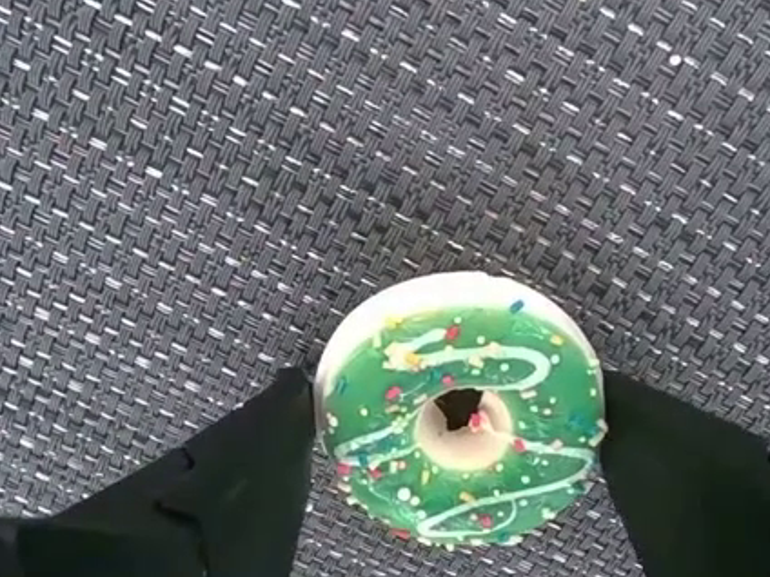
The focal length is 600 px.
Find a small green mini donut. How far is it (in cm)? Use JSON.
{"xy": [458, 378], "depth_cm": 8.7}
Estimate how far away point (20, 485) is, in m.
0.12
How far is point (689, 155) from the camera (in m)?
0.10
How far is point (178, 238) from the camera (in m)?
0.10
